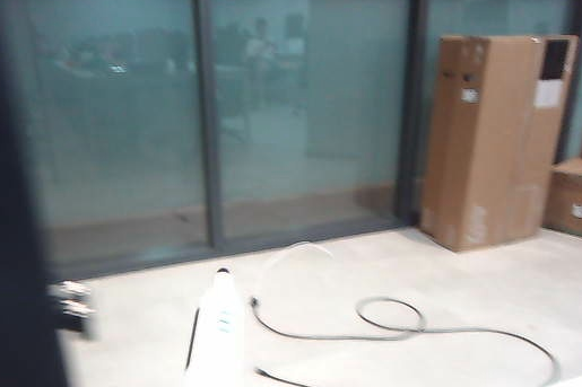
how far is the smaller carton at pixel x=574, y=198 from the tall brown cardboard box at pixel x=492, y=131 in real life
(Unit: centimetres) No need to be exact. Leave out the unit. 72
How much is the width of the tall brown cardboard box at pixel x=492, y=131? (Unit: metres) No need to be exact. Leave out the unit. 0.61
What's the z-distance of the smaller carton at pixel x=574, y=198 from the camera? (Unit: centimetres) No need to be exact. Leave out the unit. 268
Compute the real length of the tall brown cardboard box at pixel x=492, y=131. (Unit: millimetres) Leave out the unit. 996
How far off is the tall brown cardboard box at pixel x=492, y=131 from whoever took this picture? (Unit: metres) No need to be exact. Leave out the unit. 2.37
